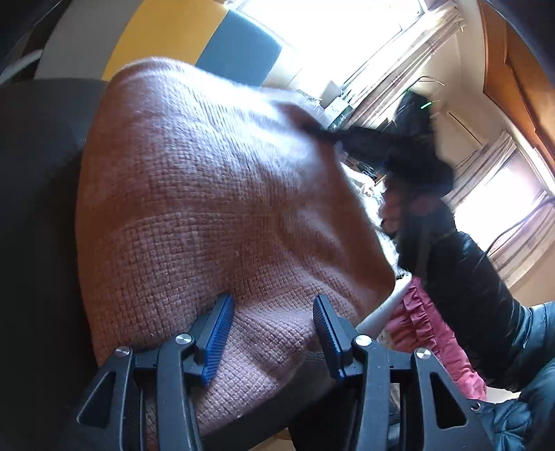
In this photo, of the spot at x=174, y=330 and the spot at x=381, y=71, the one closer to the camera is the spot at x=174, y=330.
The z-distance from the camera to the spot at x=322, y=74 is 49.3 in.
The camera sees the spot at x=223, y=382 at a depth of 3.0 in.
